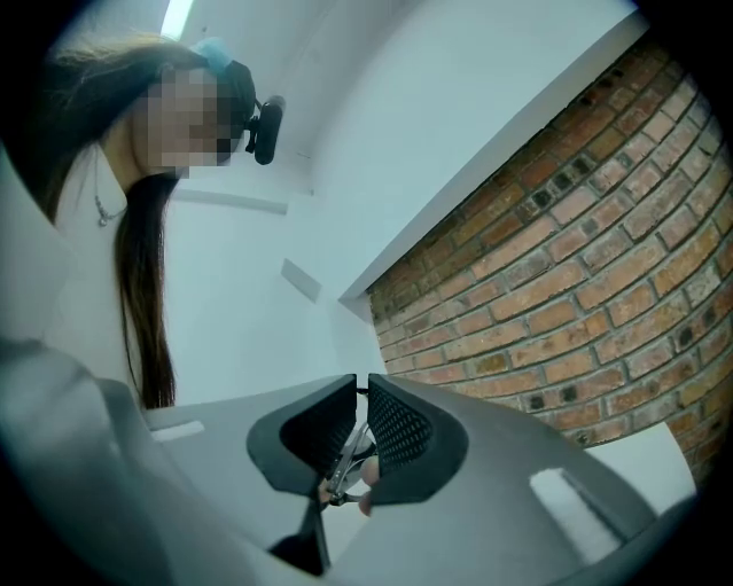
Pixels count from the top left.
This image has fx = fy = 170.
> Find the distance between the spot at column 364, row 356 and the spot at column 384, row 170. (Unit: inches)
28.8
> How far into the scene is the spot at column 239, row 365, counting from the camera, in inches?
20.7
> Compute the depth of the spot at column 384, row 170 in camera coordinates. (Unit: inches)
20.7
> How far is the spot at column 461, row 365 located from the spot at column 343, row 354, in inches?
17.8
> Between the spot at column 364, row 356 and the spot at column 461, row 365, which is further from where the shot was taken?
spot at column 364, row 356
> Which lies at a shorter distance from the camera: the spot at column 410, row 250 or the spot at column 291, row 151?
spot at column 410, row 250
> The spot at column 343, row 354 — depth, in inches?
27.4
